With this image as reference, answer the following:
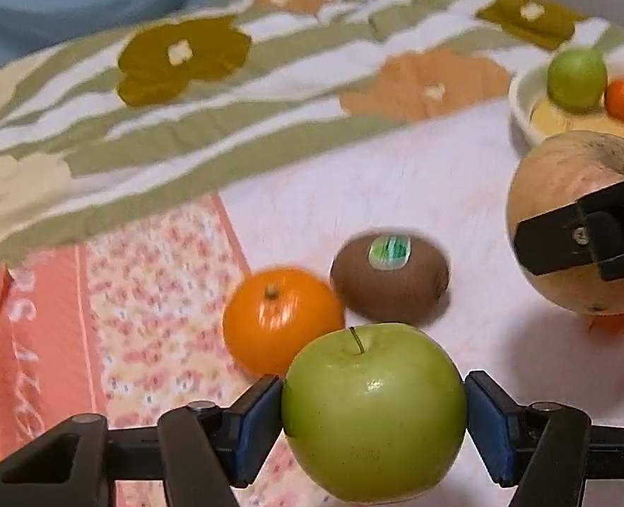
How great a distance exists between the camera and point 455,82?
78.1cm

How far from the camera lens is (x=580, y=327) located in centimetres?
26.2

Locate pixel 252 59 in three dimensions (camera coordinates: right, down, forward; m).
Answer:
(-0.107, -0.329, 0.858)

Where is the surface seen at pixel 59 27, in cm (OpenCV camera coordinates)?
(-72.0, -62.1, 125.5)

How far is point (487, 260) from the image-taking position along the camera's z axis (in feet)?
1.004

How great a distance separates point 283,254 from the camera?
1.098 ft

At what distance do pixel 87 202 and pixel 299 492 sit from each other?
2.035ft

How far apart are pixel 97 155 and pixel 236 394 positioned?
2.019ft

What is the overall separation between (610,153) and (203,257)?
25.6 centimetres

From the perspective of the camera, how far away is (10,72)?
101.1 centimetres

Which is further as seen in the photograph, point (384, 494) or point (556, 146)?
point (556, 146)

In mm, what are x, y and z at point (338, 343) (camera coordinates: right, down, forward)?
(7, 24, 141)

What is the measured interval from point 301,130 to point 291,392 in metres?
0.633

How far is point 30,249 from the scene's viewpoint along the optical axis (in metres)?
0.682

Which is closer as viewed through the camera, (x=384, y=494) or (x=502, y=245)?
(x=384, y=494)

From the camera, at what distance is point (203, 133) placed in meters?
0.777

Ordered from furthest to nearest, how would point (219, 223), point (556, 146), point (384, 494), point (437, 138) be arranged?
point (437, 138), point (219, 223), point (556, 146), point (384, 494)

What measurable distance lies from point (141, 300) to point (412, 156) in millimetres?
218

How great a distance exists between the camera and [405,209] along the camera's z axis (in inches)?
13.68

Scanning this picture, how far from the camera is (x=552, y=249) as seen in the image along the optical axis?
14.2cm

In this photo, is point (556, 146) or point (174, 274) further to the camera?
point (174, 274)

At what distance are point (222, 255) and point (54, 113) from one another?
749 mm

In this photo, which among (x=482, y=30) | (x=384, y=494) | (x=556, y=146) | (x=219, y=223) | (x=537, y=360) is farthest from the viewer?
(x=482, y=30)
